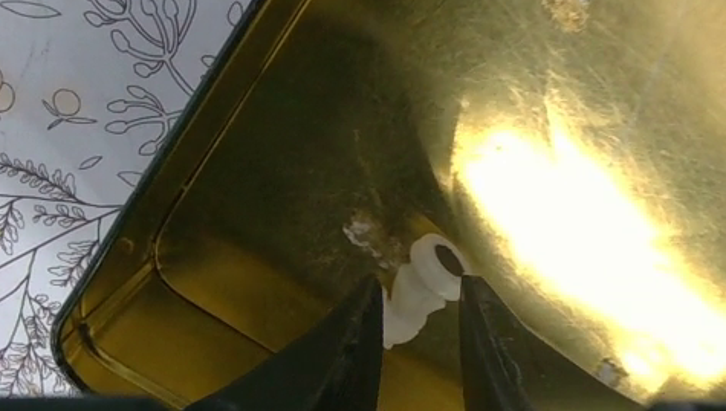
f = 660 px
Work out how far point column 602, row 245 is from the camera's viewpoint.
~16.8 centimetres
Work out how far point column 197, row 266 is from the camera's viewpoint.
~17.2 centimetres
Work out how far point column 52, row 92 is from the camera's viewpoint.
~17.1 centimetres
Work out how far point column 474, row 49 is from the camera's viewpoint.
~15.7 centimetres
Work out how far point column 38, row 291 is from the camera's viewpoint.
~18.7 centimetres
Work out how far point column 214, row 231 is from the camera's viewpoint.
~17.5 centimetres
